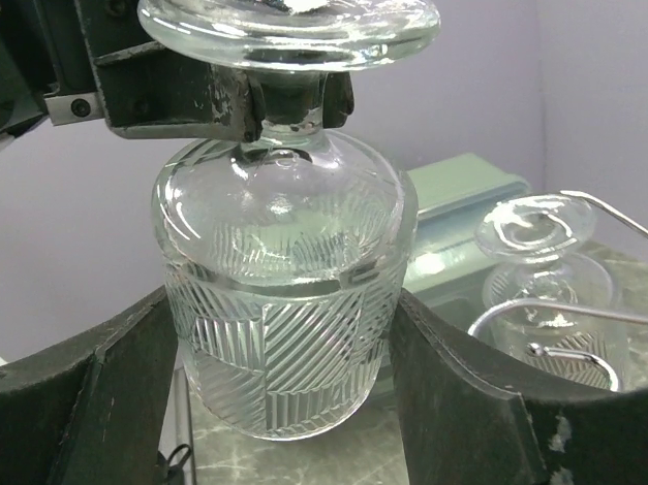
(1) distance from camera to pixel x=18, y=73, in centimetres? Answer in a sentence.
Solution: The camera sees pixel x=18, y=73 at a depth of 20.4 centimetres.
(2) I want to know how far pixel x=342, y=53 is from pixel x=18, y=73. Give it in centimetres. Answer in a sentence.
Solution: The direct distance between pixel x=342, y=53 and pixel x=18, y=73 works out to 19.5 centimetres.
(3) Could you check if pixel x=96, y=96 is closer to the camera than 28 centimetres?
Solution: yes
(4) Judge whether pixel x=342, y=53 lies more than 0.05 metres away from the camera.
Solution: yes
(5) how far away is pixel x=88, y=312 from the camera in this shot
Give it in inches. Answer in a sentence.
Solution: In camera coordinates, pixel x=88, y=312 has a depth of 25.9 inches.
